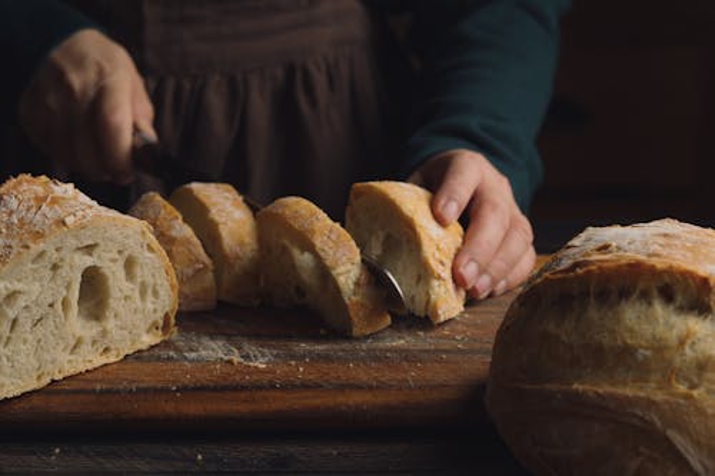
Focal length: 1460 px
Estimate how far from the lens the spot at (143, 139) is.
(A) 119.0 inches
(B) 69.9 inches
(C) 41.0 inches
C
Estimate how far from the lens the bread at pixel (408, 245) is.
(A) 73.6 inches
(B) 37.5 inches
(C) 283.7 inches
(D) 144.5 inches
B
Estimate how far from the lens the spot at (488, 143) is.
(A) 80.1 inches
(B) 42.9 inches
B
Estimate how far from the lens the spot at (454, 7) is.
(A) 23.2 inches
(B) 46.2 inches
B
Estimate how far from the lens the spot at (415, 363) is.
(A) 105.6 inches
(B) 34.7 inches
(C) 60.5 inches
B
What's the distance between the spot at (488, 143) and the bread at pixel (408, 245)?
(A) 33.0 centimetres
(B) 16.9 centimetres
B
